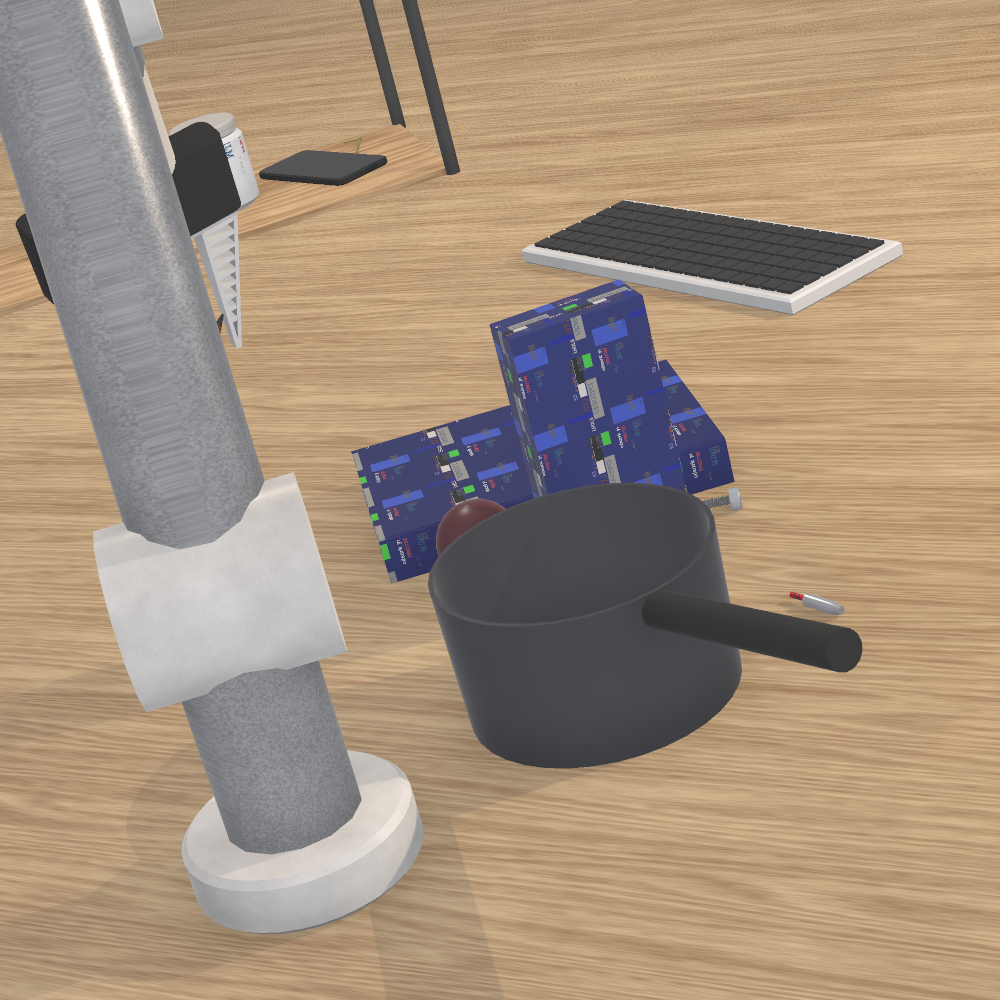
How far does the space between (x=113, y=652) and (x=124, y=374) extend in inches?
18.34

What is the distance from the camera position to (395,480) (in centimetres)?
159.2

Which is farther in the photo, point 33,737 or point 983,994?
point 33,737

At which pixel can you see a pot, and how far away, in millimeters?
(617, 653), 1218 millimeters

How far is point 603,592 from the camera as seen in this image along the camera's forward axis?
1.384 m

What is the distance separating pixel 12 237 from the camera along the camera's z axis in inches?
101.70

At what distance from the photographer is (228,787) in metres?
1.170

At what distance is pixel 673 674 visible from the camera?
1237mm

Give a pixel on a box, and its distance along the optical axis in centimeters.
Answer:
(588,392), 137.9 centimeters

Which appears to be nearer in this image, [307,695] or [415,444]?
[307,695]

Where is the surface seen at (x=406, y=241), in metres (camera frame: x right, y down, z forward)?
(-0.093, -0.257, 2.209)

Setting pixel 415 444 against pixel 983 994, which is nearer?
pixel 983 994

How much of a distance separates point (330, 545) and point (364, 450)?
92mm

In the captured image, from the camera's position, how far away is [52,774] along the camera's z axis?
1391 millimetres

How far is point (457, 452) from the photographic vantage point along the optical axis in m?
1.611

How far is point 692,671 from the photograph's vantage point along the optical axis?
1245 millimetres

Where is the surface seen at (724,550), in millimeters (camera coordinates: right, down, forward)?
(146, 33, 1448)

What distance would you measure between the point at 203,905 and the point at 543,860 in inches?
7.31

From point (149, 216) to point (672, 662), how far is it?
0.380 m
